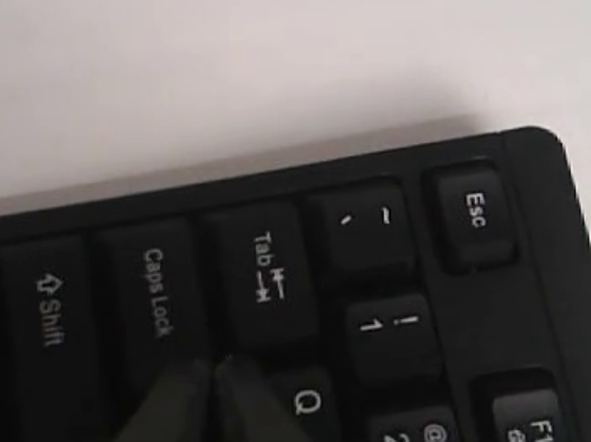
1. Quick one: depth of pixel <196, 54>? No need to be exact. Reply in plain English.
About 172 mm from the camera.
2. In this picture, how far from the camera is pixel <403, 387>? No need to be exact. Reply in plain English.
Depth: 142 mm.
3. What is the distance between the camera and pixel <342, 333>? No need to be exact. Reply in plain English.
Looks like 144 mm.
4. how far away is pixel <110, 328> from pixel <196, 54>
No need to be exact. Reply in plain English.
It comes to 63 mm.
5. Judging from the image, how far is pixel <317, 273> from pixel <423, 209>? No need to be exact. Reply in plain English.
Looks like 22 mm.
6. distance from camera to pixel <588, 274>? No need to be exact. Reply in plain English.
That's 153 mm.
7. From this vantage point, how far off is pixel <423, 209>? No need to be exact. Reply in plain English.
151 mm or so.
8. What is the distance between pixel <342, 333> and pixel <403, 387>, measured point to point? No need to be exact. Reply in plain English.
Around 13 mm.
